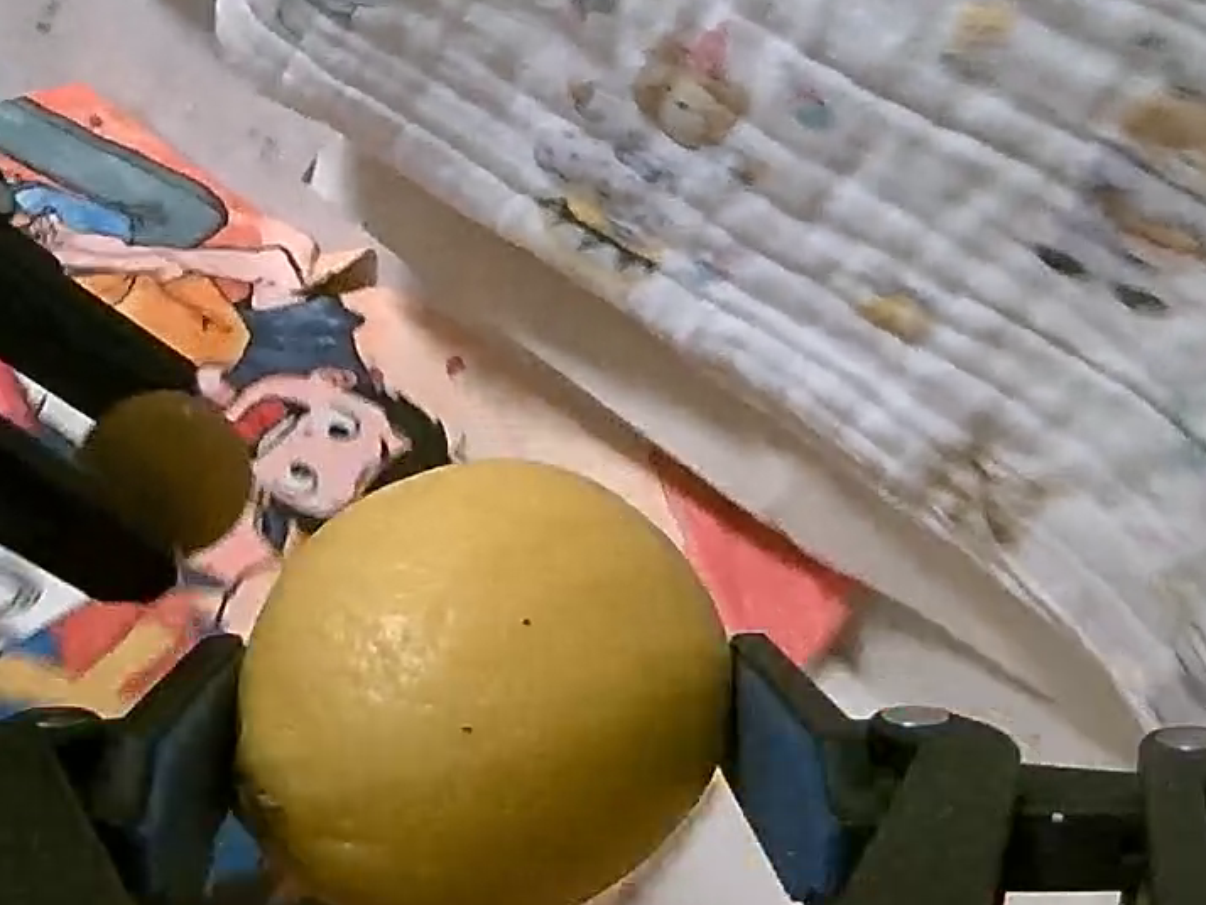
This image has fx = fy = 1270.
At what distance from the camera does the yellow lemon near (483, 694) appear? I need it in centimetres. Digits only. 11.8
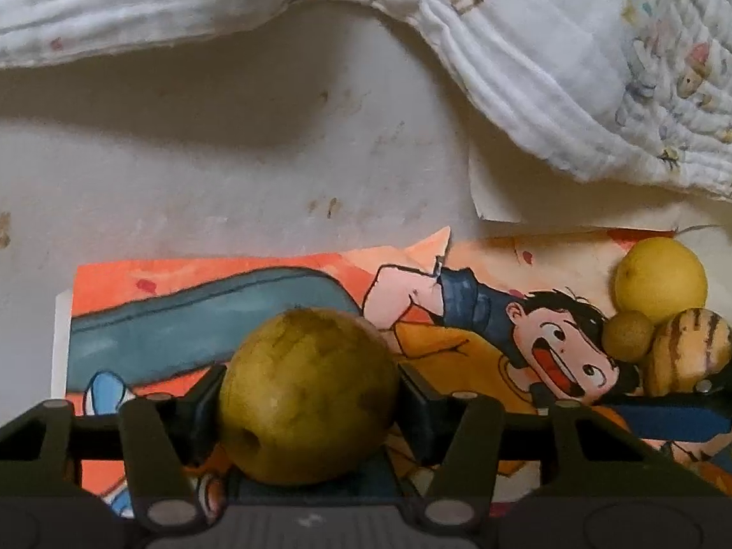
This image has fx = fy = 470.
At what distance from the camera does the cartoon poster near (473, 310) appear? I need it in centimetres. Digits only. 21.5
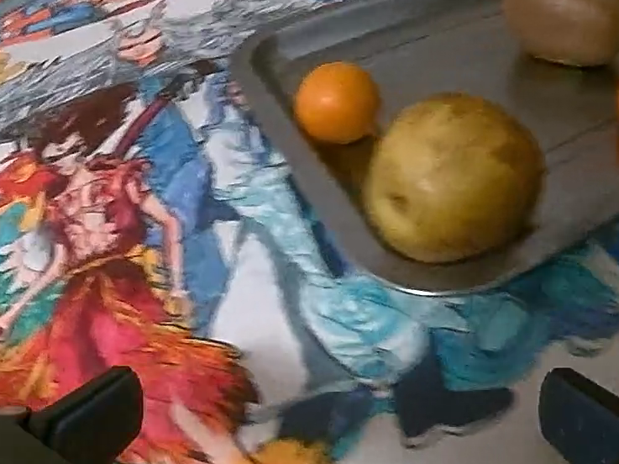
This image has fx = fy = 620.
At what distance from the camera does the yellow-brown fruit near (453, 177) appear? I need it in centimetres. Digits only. 17.4
